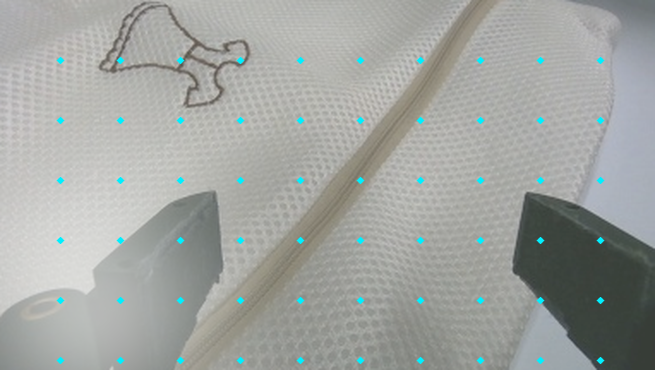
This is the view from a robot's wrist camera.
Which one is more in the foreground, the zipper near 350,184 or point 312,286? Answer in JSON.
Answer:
{"value": "point 312,286"}
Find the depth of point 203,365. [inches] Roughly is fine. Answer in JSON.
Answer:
{"value_in": 5}
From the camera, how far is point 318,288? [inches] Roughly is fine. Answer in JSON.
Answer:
{"value_in": 5}
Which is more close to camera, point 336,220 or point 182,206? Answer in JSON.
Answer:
{"value": "point 182,206"}
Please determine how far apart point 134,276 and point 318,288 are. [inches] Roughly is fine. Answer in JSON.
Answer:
{"value_in": 3}
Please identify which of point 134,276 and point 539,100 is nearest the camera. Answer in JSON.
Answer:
{"value": "point 134,276"}
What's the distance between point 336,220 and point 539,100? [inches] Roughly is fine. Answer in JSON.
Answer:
{"value_in": 5}
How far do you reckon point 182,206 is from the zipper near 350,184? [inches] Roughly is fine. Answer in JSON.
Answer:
{"value_in": 3}
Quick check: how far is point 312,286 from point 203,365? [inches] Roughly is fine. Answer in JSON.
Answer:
{"value_in": 2}
